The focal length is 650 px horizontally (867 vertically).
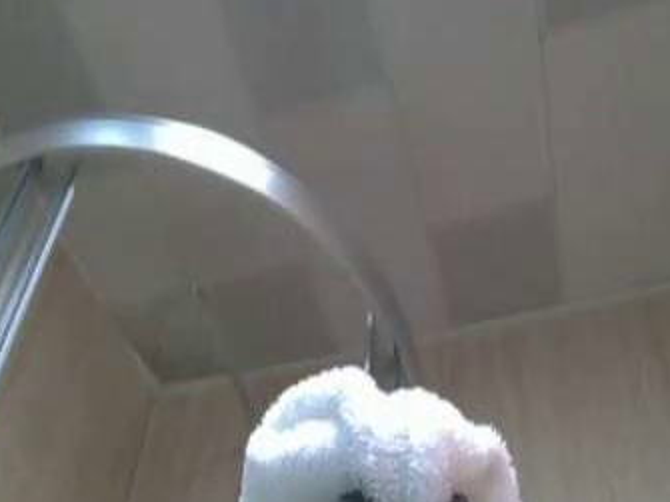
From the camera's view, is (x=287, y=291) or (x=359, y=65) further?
(x=287, y=291)

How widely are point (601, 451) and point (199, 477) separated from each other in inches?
39.96

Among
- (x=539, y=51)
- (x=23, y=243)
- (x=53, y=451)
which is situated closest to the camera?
(x=23, y=243)

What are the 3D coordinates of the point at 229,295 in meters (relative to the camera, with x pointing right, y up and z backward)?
(-0.274, -0.085, -1.708)

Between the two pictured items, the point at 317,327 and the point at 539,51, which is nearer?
the point at 539,51

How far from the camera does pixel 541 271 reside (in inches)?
62.27

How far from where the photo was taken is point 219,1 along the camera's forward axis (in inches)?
51.28

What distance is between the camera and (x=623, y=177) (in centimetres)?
143.4

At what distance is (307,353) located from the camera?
1.787 metres

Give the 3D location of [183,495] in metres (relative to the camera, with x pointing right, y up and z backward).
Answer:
(-0.402, -0.484, -1.725)

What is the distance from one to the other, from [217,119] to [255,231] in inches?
9.56

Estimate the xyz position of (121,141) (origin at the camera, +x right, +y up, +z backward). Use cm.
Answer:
(-32.5, 12.5, -102.0)

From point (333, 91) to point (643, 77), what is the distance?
24.93 inches

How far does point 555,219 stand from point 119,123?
3.168ft

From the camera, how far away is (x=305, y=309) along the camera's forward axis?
170.8cm

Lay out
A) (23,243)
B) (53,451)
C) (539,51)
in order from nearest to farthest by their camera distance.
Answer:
(23,243), (539,51), (53,451)

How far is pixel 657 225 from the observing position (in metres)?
1.488

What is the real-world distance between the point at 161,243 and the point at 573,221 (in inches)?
39.09

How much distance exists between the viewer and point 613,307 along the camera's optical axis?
1611 millimetres

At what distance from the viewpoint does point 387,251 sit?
1589 mm

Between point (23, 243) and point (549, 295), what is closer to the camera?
point (23, 243)

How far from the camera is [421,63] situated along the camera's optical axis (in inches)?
52.50

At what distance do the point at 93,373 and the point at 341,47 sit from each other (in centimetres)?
92.8
